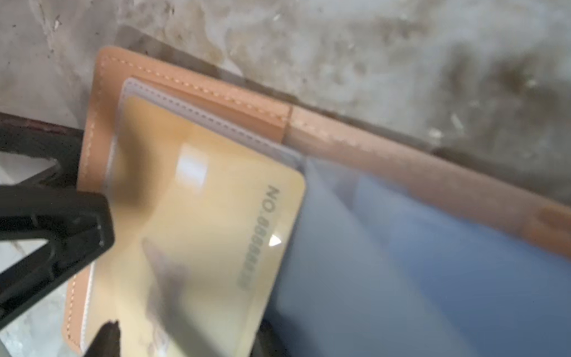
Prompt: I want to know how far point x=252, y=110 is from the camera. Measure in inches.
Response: approximately 3.5 inches

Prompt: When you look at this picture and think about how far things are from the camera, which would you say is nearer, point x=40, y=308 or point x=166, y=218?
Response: point x=166, y=218

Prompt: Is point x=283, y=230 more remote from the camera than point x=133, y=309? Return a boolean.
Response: false

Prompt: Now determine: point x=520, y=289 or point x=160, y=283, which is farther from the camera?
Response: point x=160, y=283

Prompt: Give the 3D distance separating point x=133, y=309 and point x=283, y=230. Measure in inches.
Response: approximately 2.2 inches

